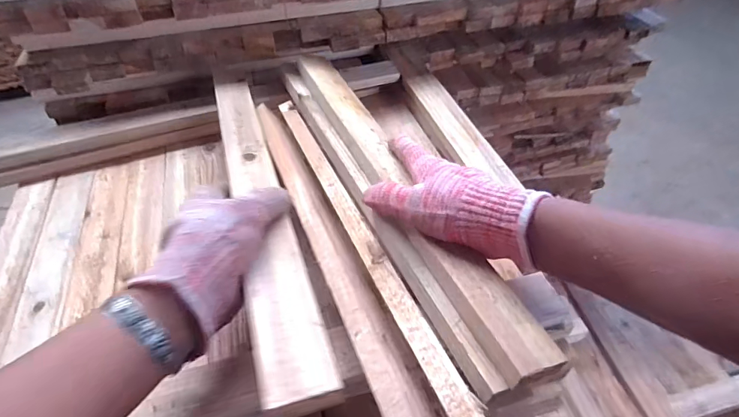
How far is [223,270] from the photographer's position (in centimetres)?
28.0

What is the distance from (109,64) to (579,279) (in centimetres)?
62.0

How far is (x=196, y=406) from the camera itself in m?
0.297

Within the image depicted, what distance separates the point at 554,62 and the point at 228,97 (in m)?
0.551

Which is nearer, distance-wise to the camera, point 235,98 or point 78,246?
point 78,246

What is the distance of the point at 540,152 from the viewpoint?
35.01 inches

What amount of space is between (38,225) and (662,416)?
924mm

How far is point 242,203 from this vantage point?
313 mm

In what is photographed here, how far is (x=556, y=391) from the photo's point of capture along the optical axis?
41.9 cm

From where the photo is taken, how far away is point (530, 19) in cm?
68.1

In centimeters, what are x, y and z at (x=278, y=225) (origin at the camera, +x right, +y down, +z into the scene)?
(-7.0, 1.3, 33.7)

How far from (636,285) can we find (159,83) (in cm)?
62.6

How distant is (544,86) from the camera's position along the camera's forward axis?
2.555 ft

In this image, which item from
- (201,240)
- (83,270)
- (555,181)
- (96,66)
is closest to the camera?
(201,240)

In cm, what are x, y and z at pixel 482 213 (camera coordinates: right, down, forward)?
(8.2, 0.4, 32.1)

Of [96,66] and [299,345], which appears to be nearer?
[299,345]

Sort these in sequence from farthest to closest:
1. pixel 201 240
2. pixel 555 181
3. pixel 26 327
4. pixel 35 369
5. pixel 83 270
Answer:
pixel 555 181
pixel 83 270
pixel 26 327
pixel 201 240
pixel 35 369

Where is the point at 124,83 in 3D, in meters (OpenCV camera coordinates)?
(-0.342, -0.174, 0.603)

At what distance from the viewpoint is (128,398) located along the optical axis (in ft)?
0.801

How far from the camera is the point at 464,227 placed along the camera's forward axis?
1.084ft

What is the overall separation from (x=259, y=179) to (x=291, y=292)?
14.4 centimetres

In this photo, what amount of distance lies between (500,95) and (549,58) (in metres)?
0.099

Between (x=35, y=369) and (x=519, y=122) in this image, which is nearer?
(x=35, y=369)
